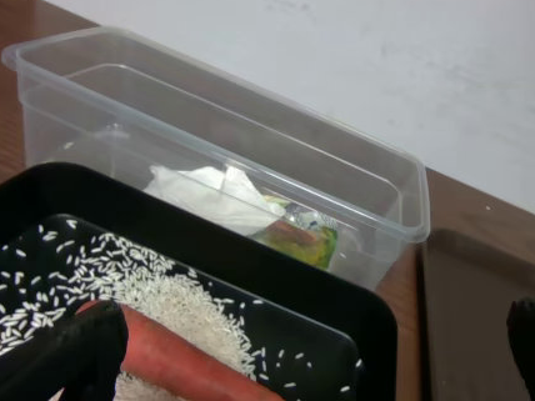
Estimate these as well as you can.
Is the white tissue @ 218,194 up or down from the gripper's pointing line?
down
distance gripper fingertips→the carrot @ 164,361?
6.1 in
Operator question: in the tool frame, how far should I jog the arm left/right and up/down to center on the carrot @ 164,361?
left 3.2 in, then down 4.3 in
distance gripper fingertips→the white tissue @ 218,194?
8.8 in
